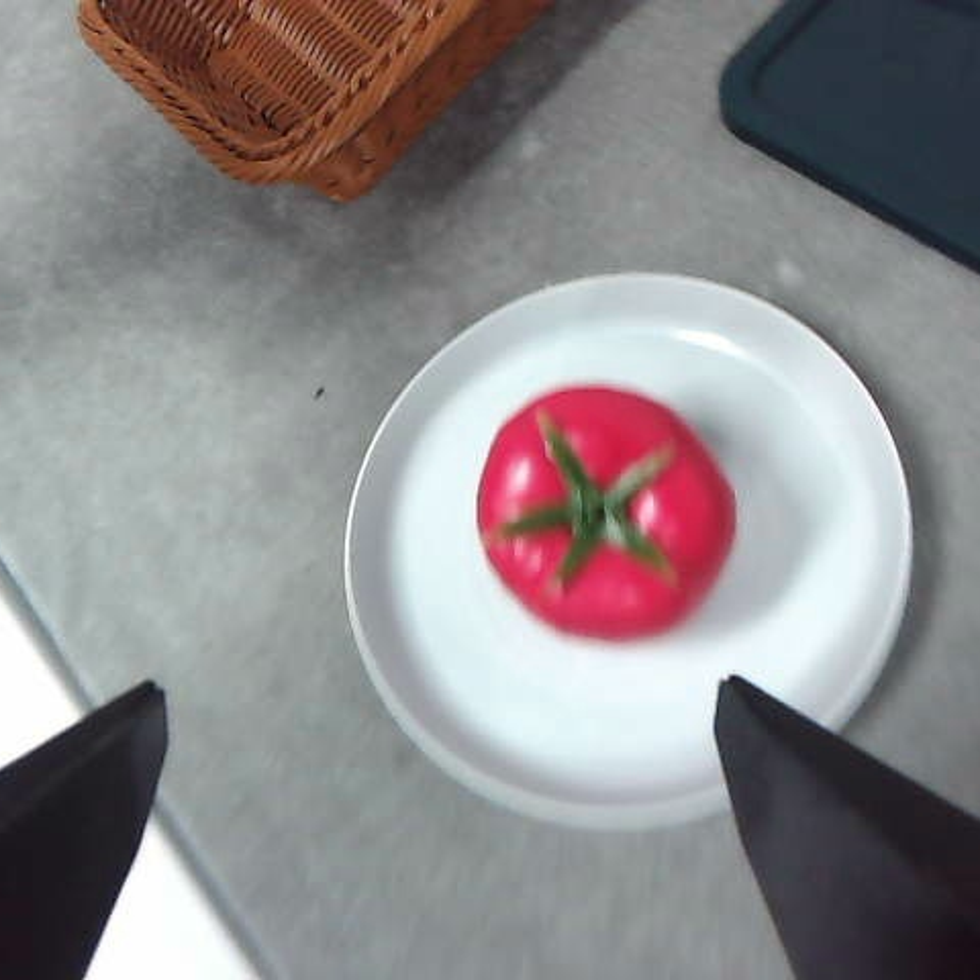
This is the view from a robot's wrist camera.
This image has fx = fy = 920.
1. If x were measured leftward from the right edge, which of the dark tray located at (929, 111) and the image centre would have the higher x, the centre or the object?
The centre
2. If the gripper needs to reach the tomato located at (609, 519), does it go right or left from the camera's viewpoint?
Right
